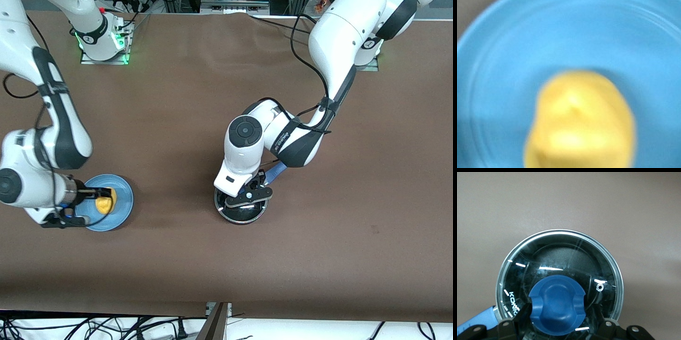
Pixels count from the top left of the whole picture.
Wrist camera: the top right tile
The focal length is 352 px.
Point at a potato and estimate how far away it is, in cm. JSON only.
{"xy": [579, 143], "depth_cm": 18.8}
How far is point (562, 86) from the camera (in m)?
0.199
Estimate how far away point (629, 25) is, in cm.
21.0
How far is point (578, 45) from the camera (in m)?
0.218
